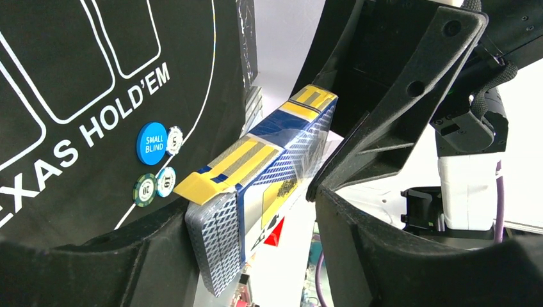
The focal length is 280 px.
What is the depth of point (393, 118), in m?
0.149
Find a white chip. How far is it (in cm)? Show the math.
Location: (174, 143)
Edges: (174, 126), (174, 155)
Size in pixels = 155 - 126 = 29 px
Real size ≈ 3.9 cm
Depth = focal length × real size / size in pixels = 280 × 3.9 / 29 = 37.7 cm
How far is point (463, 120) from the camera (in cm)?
23.4
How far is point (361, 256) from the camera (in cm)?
7.5
